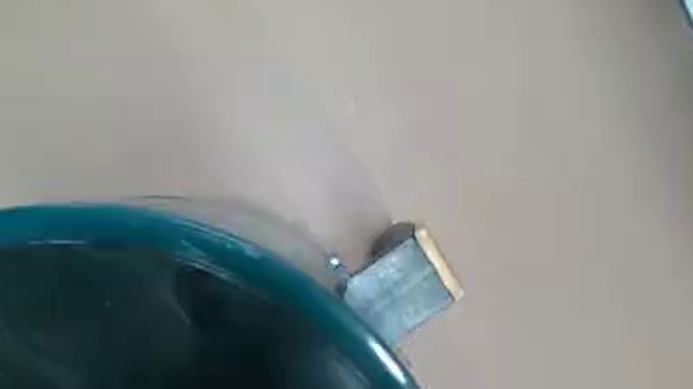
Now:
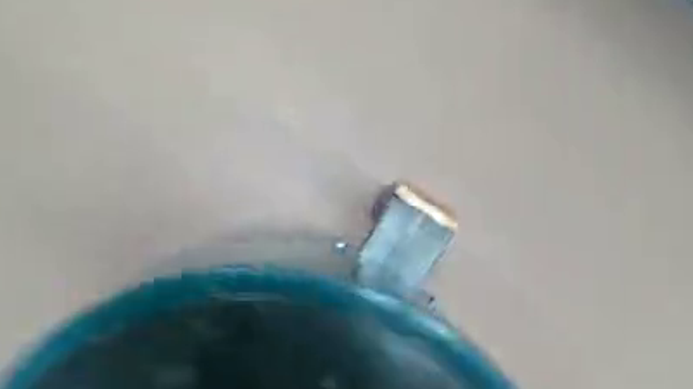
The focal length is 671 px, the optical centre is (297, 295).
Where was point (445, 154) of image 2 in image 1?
[468, 219]
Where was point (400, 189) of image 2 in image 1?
[419, 232]
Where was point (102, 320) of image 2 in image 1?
[47, 228]
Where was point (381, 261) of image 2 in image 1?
[370, 296]
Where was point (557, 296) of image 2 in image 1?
out of view
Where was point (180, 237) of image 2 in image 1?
[171, 180]
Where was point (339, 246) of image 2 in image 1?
[333, 262]
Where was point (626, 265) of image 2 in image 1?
out of view
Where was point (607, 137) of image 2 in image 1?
[627, 273]
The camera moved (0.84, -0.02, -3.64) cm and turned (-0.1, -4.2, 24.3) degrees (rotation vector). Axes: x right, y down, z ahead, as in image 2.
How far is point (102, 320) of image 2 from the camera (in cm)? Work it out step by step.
Match in image 1: (47, 228)
Lens distortion: small
Without the rotation = (47, 228) rotated by (0.1, 4.2, -24.3) degrees = (95, 325)
Parallax in x = 95 - 102 = -7 px, too small to triangulate
Estimated depth ≈ 20.5 cm
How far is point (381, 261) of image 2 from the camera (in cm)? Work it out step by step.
Match in image 1: (370, 296)
Lens distortion: small
Without the rotation = (370, 296) rotated by (0.1, 4.2, -24.3) degrees = (412, 254)
Parallax in x = 412 - 381 = 31 px
Pixels from centre = 412 - 297 = 115 px
Depth = (focal length · move right - pixels from centre · move ahead) / parallax = (671 · 0.84 - 115 · (-3.64)) / 31 = (563.64 - (-418.6)) / 31 = 982.24 / 31 = 31.7 cm
